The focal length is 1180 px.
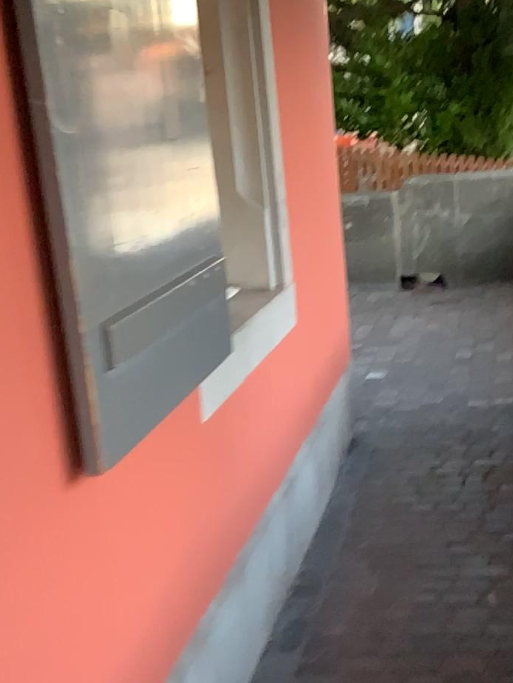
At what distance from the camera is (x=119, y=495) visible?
2.06 meters

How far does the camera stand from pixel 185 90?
2477 millimetres

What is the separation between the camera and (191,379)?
2.31 metres

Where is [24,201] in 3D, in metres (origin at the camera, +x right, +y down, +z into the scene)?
(-0.33, -0.20, 1.70)

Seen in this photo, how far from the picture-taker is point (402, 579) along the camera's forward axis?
3329mm

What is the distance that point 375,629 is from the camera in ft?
9.95

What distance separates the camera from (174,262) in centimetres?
224

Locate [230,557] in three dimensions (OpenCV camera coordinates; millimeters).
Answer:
(-63, 529, 2874)

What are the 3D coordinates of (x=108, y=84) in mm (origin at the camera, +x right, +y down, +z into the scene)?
(-240, -417, 1956)

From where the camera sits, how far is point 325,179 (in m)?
4.57

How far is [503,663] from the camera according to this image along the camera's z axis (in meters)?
2.76

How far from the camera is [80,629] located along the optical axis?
185 centimetres
